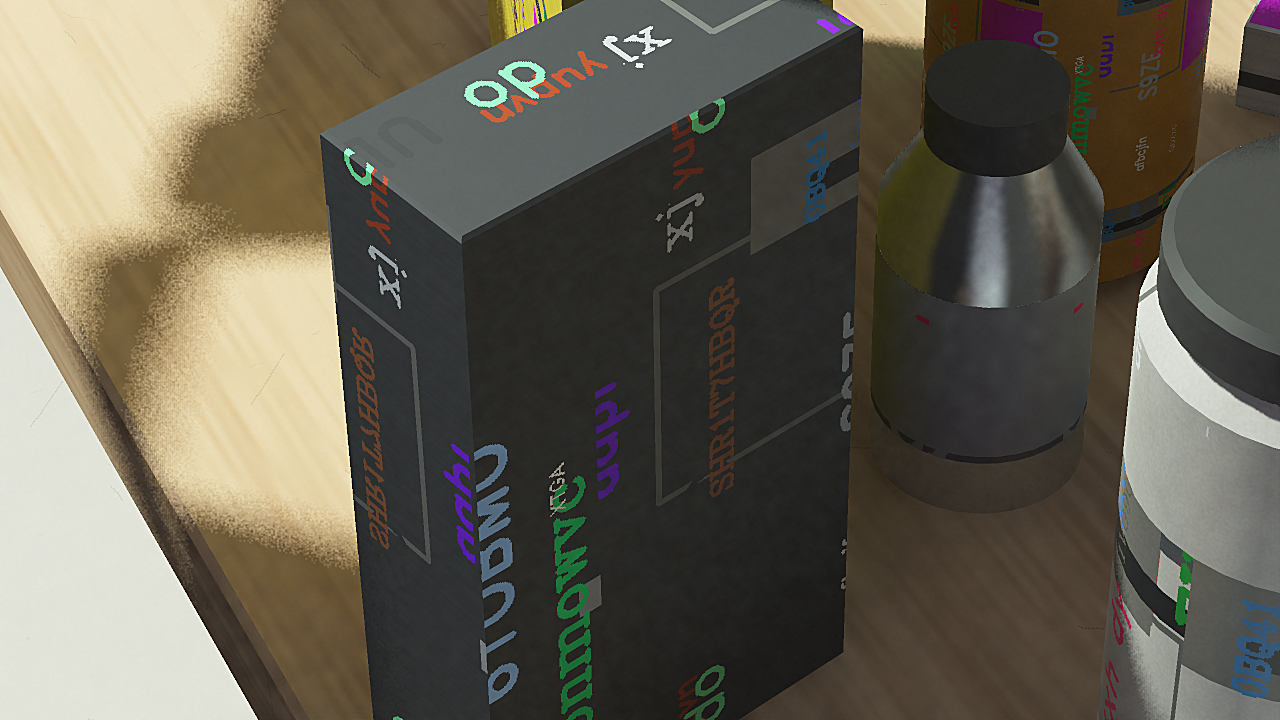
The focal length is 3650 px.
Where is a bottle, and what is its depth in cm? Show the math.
Location: (985, 287)
Endpoints: (975, 512), (998, 40)
Size in the image = sqrt((998 - 975)**2 + (512 - 40)**2) = 473 px
True size ~ 10.7 cm
Depth = focal length * true size / size in the image = 3650 * 10.7 / 473 = 82.6 cm
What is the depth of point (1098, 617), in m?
0.779
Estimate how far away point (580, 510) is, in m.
0.682
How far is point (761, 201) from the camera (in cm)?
67.0
